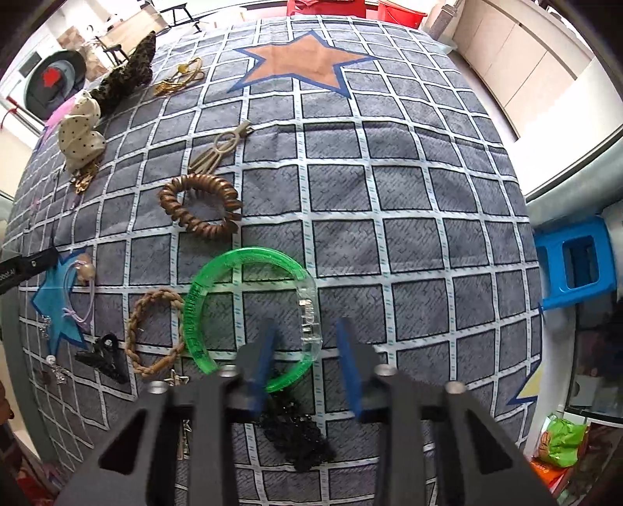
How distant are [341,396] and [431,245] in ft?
0.349

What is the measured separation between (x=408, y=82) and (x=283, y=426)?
11.82 inches

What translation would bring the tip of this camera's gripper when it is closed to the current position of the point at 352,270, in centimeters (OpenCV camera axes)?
(2.6, -3.4, 0.5)

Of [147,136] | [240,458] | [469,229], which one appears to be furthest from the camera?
[147,136]

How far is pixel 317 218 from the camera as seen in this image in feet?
0.460

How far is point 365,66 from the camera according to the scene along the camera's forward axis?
172 mm

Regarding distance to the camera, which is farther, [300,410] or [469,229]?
[469,229]

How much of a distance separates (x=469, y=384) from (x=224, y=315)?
166 millimetres

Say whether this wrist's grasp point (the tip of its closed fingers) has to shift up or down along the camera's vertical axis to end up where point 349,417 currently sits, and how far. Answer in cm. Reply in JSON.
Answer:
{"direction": "down", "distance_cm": 5.2}

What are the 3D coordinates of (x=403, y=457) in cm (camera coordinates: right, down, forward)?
(2.4, 4.7, 4.1)

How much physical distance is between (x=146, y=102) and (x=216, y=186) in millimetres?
183

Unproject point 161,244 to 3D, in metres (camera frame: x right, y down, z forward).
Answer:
(-0.095, -0.014, 0.139)

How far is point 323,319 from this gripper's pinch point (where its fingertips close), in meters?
0.011

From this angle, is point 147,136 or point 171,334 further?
point 147,136

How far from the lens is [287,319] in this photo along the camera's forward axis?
0.130 metres

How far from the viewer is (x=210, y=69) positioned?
6.95 inches

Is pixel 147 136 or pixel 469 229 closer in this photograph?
pixel 469 229

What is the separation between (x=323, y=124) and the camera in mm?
154

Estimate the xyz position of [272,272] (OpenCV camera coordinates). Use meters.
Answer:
(-0.018, 0.004, 0.135)

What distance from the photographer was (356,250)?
0.449 feet

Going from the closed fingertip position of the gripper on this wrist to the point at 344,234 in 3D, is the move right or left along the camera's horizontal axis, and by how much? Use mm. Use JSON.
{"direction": "right", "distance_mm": 22}

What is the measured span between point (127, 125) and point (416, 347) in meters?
0.320

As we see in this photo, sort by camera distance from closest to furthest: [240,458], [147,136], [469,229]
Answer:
[240,458] < [469,229] < [147,136]

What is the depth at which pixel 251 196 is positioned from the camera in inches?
5.69

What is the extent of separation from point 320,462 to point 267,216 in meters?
0.155

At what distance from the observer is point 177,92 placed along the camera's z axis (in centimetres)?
17.0

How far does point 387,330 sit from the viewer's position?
128 millimetres
